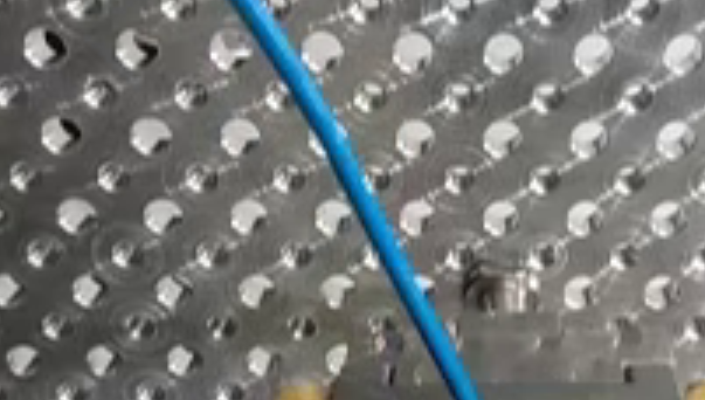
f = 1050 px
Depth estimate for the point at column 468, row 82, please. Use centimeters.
23.6 centimeters
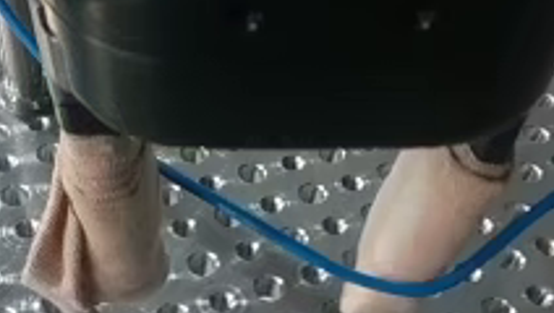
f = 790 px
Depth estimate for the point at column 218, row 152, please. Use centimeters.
25.3 centimeters
